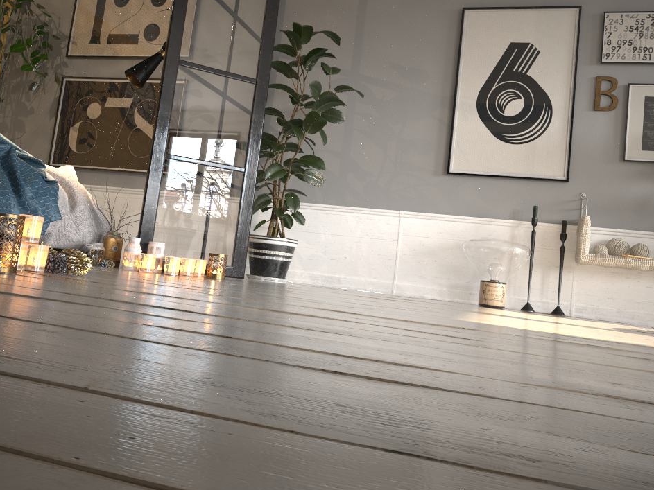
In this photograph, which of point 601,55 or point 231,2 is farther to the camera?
point 601,55

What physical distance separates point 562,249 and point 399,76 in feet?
5.56

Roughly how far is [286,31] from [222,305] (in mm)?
2773

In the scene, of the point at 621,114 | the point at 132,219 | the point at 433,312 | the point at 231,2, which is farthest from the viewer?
the point at 132,219

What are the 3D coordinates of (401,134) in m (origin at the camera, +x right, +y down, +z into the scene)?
(0.55, -0.81, 4.45)

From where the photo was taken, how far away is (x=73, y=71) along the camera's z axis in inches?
211

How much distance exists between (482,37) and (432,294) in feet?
6.16

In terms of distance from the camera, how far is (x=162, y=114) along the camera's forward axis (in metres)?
3.45

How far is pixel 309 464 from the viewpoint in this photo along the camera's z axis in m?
0.43

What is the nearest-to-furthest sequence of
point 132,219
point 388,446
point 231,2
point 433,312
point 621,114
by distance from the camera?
point 388,446 < point 433,312 < point 231,2 < point 621,114 < point 132,219

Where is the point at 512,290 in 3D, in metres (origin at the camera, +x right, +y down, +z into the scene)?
(1.25, 0.30, 4.16)

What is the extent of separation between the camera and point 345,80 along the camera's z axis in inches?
181

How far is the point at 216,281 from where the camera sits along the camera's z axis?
3143mm

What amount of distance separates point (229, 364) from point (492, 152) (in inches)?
148

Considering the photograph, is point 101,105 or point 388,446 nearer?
point 388,446

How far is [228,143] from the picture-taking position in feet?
12.0

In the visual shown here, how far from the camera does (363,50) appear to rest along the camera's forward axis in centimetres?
458

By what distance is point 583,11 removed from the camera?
4141mm

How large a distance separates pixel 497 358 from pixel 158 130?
2.73 meters

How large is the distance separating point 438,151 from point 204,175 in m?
1.73

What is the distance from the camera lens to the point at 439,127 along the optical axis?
438 cm

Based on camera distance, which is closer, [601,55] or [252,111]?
[252,111]

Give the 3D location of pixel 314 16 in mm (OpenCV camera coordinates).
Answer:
(-99, -1795, 4720)
